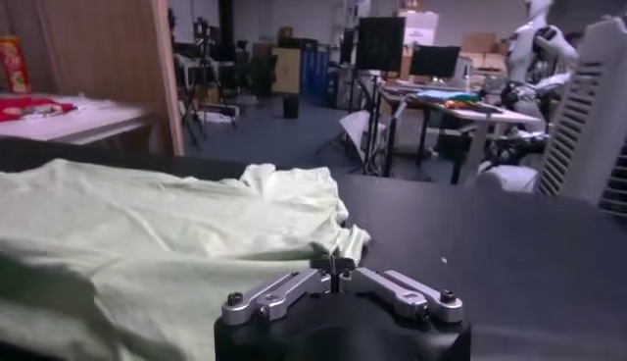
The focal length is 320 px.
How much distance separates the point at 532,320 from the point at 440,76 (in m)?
3.78

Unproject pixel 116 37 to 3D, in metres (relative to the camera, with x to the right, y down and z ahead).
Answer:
(-0.853, -0.630, 1.366)

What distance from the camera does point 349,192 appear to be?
53.4 centimetres

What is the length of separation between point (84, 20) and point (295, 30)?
6434 millimetres

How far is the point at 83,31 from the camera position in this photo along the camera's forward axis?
4.395 feet

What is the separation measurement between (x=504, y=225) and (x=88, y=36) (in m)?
1.67

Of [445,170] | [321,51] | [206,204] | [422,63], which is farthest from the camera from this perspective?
[321,51]

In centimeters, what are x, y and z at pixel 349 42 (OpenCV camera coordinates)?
(30.2, -126.8, 286.2)

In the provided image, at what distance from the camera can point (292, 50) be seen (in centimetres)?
721.1

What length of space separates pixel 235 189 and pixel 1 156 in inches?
19.03

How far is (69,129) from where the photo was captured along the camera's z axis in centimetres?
85.5

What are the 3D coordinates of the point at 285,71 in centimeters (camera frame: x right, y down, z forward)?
(-68.1, -261.0, 737.4)

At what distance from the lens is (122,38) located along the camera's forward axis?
4.493 ft

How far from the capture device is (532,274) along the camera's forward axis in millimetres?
358

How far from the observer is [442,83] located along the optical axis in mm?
3631

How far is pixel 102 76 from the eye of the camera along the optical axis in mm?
1417

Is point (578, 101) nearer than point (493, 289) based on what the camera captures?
No

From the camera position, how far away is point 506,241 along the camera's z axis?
16.39 inches

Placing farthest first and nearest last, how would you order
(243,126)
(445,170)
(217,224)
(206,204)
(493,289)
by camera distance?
(243,126) → (445,170) → (206,204) → (217,224) → (493,289)

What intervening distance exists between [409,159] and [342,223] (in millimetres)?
3187

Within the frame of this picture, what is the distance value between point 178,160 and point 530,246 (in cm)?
60.2

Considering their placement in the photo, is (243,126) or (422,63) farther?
(243,126)

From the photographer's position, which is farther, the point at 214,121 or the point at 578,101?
the point at 214,121
